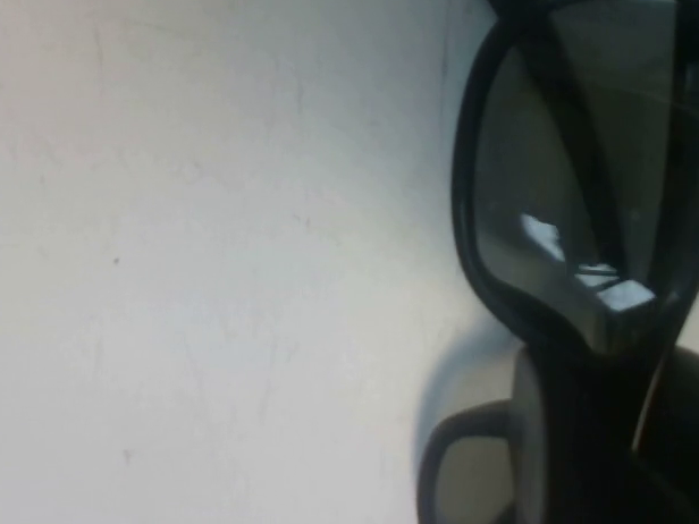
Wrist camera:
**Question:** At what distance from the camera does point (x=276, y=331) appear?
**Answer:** 13.8 cm

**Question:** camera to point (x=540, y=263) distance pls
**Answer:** 13.0 cm

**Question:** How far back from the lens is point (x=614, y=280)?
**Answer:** 12.9 cm

